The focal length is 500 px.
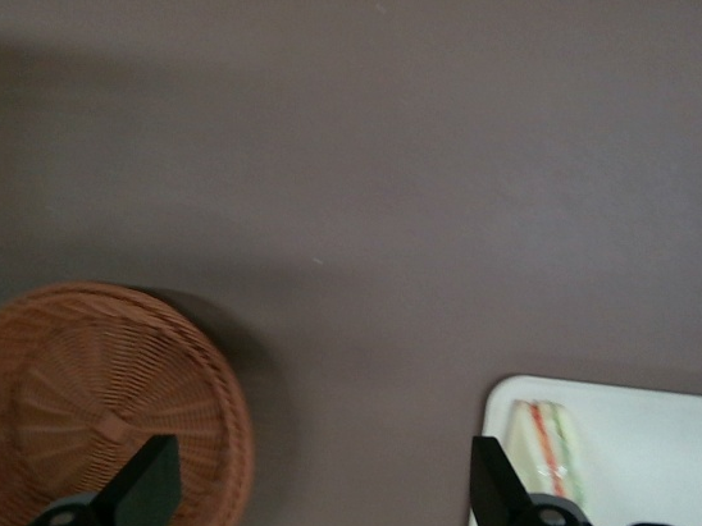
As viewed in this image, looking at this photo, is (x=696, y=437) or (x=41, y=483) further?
(x=41, y=483)

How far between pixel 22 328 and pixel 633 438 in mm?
580

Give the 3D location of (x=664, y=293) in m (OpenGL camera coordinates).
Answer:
(0.288, -0.028, -0.444)

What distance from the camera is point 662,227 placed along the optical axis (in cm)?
44.0

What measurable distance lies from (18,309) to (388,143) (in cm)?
36.1

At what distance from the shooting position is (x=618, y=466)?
456mm

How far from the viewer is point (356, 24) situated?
1.486 ft

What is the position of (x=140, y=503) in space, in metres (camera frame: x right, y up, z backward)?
(-0.052, -0.059, -0.120)

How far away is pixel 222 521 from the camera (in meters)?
0.44

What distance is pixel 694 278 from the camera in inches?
17.35

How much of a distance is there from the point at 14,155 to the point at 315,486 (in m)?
0.44

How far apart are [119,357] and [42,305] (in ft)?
0.27

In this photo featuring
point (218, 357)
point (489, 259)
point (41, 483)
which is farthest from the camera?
point (41, 483)

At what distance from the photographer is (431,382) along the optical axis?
46.9cm

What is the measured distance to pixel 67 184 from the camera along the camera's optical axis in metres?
0.49

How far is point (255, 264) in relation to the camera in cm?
47.6

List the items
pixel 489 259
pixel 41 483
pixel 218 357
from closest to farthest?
pixel 218 357, pixel 489 259, pixel 41 483

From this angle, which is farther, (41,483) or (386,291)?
(41,483)

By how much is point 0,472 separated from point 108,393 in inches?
5.24

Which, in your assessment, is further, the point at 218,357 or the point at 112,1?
the point at 112,1

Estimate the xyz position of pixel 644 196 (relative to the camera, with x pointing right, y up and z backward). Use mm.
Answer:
(265, 60, -440)

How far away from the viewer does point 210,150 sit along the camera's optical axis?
1.551 feet

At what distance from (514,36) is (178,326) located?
1.275 ft
